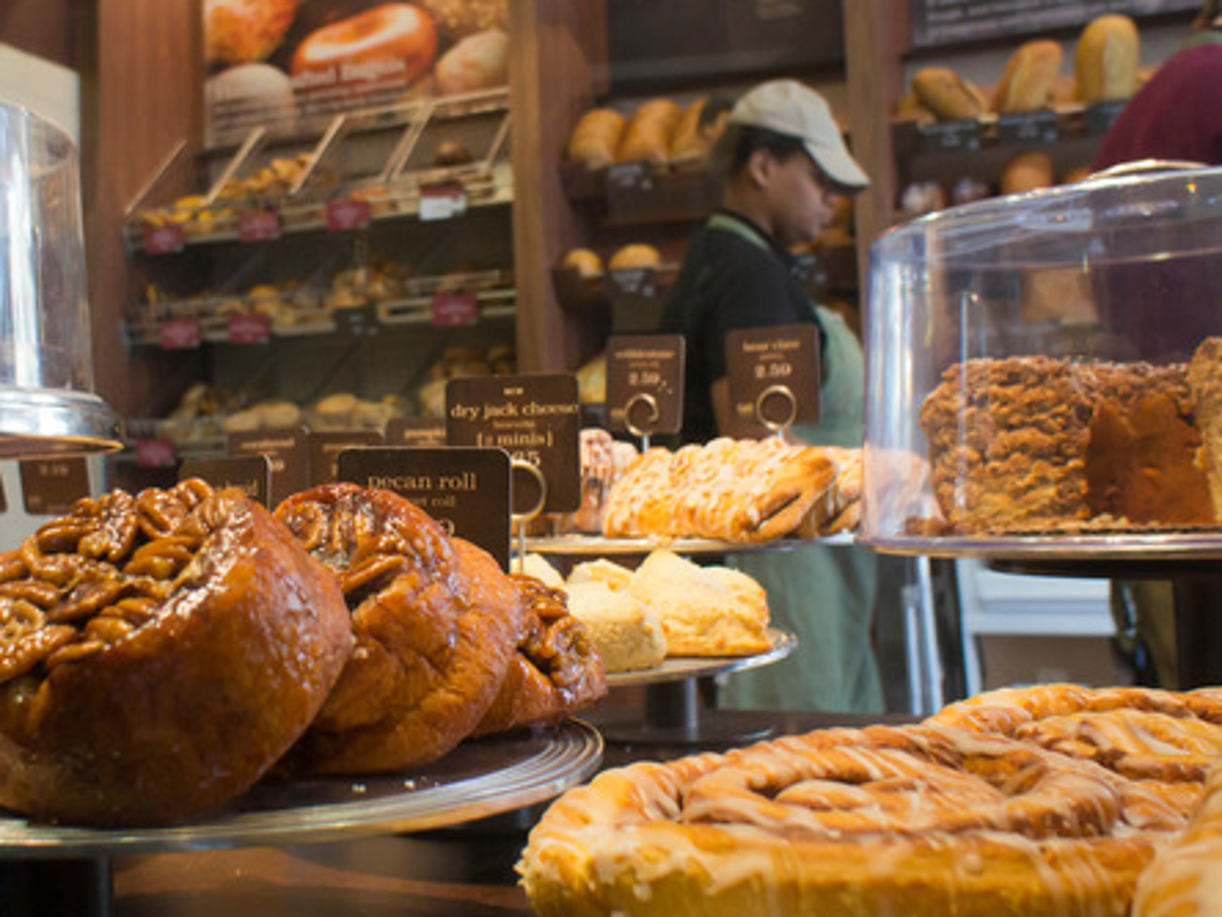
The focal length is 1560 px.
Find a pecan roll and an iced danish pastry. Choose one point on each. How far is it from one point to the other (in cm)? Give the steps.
Pecan roll: pixel (147, 656), depth: about 48.1 cm
Iced danish pastry: pixel (865, 849), depth: about 42.4 cm
Difference in the image plane: about 21.0 cm
Depth difference = 48.1 - 42.4 = 5.7 cm
Distance = sqrt(difference in the image plane^2 + depth difference^2) = sqrt(21.0^2 + 5.7^2) = 21.8 cm
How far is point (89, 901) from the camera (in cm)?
57.0
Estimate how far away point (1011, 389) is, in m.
0.955
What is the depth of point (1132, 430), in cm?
92.3
